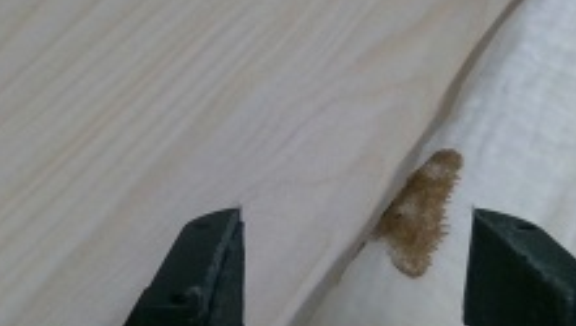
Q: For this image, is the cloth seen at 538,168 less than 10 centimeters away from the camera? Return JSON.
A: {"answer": false}
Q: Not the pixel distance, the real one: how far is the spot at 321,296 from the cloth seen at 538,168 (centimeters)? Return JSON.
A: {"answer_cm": 7.5}
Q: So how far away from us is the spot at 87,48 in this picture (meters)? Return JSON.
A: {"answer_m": 0.207}
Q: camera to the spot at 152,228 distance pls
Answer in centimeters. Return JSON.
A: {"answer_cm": 16.8}
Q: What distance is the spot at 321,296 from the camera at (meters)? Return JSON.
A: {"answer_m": 0.156}
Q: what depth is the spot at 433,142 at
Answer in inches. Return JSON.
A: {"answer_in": 7.0}
